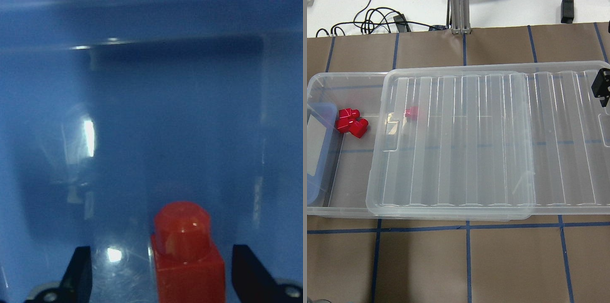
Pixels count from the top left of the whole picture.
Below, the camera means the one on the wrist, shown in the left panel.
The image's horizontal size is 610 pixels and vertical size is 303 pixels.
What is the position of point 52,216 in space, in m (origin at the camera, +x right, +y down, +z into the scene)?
(-0.061, 0.040, 0.178)

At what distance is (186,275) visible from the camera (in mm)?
149

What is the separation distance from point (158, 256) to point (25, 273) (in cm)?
9.0

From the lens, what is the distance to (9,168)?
6.57 inches

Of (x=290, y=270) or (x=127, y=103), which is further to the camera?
(x=290, y=270)

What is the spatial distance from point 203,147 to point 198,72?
0.142ft

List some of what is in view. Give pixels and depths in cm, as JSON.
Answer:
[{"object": "red block", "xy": [187, 255], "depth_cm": 15.2}]

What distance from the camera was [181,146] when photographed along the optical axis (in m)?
0.173

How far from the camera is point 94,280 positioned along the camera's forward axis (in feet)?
0.635

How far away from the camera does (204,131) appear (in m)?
0.172

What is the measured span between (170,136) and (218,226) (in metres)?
0.069

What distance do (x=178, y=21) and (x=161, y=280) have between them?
0.132m

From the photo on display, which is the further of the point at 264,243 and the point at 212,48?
the point at 264,243

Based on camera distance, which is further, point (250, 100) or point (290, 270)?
point (290, 270)

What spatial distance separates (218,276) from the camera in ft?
0.491

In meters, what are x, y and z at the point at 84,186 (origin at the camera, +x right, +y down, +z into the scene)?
(-0.040, 0.021, 0.175)

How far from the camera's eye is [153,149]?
0.565 ft

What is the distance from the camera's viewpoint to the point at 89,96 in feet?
0.524
